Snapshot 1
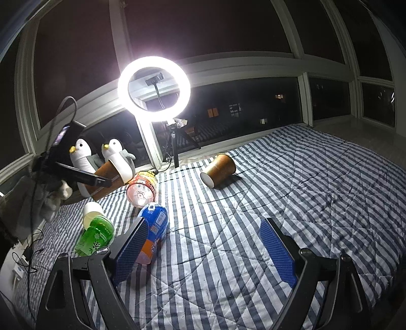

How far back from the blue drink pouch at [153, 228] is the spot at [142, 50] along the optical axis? Something like 214 millimetres.
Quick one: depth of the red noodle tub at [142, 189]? It's about 415 millimetres away.
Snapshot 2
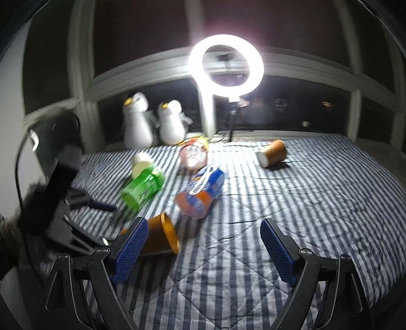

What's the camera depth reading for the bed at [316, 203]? I'd estimate 300 millimetres.
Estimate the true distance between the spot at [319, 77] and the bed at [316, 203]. They're about 677 millimetres apart.
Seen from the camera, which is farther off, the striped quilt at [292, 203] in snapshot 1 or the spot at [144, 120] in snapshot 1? It would be the spot at [144, 120] in snapshot 1.
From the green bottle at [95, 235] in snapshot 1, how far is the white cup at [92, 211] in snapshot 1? Roughly 93 millimetres in a straight line.
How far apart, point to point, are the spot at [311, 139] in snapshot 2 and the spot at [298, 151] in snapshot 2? They're about 123 millimetres apart.
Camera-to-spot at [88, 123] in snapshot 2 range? Roughly 739 millimetres.
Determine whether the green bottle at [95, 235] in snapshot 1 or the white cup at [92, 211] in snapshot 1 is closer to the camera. The nearer one is the green bottle.
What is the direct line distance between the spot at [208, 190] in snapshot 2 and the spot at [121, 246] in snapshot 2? About 243 millimetres, straight-line.
